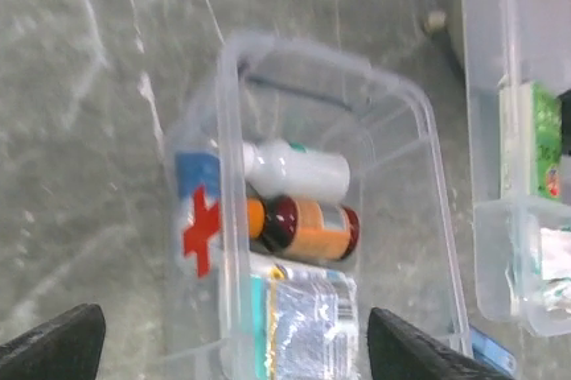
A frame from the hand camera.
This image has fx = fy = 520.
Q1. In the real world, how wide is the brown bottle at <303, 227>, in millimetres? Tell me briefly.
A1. Around 42 millimetres across.

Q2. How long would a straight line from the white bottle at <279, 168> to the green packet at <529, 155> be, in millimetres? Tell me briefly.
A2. roughly 186 millimetres

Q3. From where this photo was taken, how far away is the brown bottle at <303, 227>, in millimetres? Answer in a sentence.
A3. It's roughly 377 millimetres from the lens.

